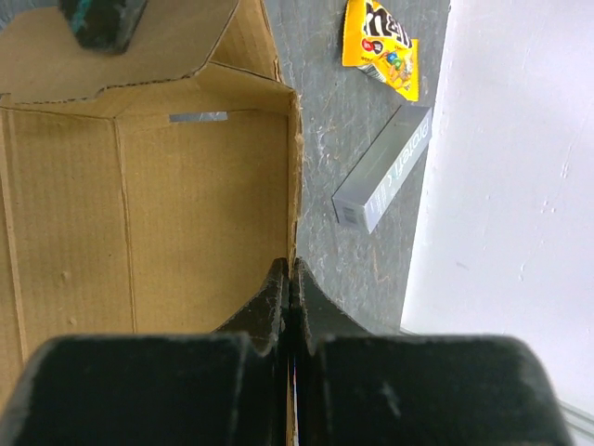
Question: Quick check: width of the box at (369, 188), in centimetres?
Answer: 5.2 centimetres

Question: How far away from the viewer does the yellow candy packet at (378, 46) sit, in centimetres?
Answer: 30.1 centimetres

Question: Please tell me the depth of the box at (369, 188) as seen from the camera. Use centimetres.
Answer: 36.2 centimetres

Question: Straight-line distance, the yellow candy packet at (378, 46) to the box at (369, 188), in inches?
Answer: 5.0 inches

